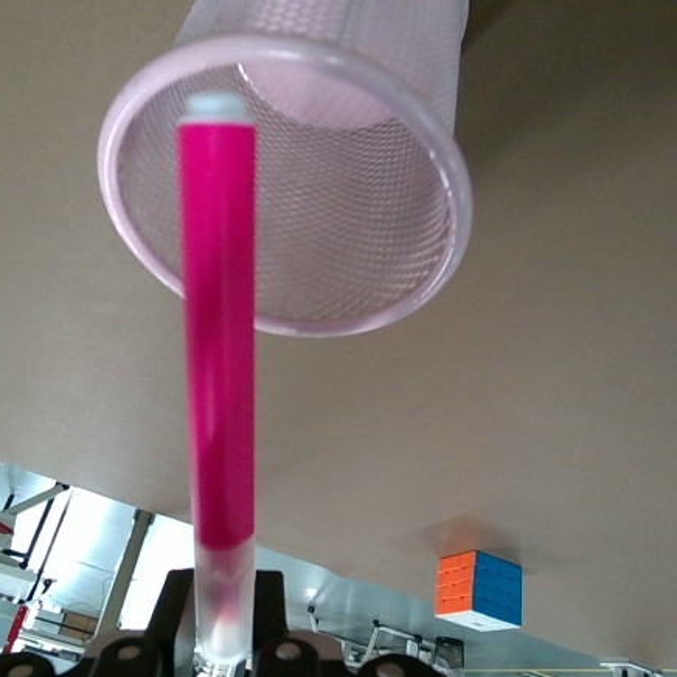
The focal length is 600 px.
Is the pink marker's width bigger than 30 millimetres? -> no
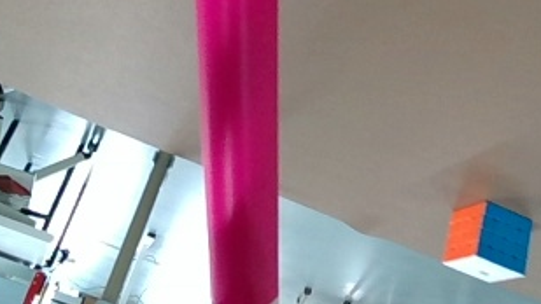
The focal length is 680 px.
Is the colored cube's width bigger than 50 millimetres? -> yes
